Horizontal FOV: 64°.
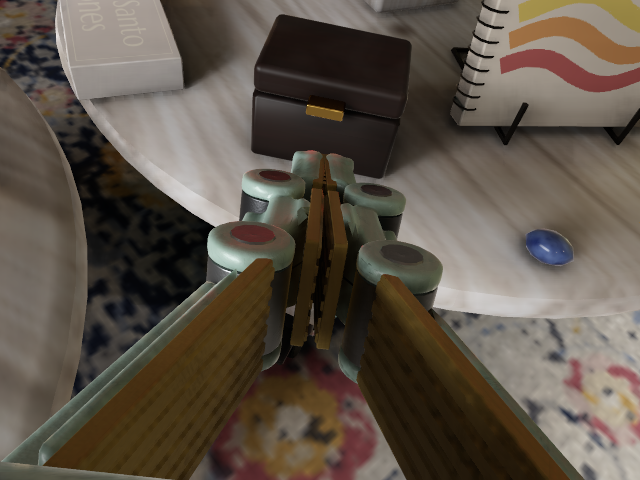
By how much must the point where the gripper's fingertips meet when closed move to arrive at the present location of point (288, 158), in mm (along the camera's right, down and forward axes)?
(-17, -32, 81)

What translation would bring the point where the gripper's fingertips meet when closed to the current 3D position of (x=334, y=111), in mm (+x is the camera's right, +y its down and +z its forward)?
(7, -48, 43)

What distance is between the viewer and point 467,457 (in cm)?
8.4

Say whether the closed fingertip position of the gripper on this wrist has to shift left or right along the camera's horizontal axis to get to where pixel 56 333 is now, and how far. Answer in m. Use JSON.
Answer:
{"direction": "left", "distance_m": 0.105}

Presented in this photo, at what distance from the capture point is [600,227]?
28.2 cm

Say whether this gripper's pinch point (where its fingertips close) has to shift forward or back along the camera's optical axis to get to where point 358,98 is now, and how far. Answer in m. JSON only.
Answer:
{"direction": "forward", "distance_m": 0.046}

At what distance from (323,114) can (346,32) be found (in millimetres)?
57

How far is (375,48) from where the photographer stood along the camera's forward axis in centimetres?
26.4

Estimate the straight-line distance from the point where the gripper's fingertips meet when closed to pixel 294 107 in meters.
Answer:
0.077

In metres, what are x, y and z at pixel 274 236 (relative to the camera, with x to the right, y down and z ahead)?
(-0.011, -0.001, 0.123)

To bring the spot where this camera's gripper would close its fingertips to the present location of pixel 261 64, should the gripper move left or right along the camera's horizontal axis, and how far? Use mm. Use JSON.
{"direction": "left", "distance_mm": 27}

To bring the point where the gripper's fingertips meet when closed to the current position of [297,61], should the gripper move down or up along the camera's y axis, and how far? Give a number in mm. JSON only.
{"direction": "up", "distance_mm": 73}

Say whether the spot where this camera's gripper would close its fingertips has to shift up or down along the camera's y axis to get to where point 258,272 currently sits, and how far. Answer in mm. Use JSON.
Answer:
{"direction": "down", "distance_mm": 20}

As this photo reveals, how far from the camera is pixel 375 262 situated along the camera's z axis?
0.393ft

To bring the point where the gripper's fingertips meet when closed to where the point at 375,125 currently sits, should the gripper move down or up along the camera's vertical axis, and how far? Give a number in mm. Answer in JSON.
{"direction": "up", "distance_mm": 44}

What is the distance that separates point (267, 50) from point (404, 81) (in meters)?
0.068

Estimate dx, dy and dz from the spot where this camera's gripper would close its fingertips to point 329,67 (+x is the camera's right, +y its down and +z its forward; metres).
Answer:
(0.005, -0.070, 0.048)

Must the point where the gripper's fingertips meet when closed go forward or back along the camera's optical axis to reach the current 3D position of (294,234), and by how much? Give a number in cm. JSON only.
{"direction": "back", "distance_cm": 5.7}

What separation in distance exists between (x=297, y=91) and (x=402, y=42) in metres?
0.068

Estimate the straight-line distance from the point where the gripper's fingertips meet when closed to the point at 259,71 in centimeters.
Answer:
8.4
